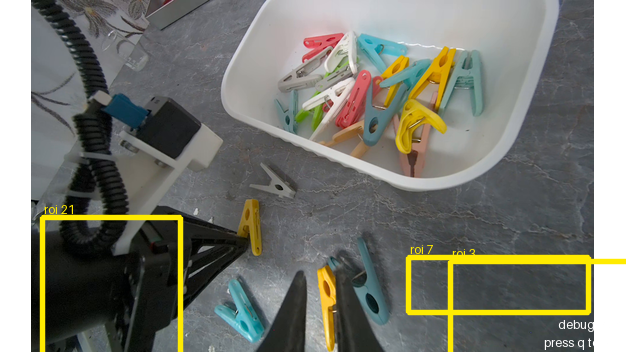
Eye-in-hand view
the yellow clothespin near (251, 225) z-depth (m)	0.210
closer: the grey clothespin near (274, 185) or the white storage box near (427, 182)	white storage box
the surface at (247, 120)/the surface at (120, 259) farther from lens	surface at (247, 120)
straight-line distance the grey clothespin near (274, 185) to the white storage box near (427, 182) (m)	0.149
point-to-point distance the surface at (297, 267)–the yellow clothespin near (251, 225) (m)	0.063
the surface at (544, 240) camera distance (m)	0.135
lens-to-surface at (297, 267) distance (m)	0.192
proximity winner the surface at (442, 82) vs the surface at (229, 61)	surface at (442, 82)
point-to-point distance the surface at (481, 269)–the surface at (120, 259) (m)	0.237
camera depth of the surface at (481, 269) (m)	0.143
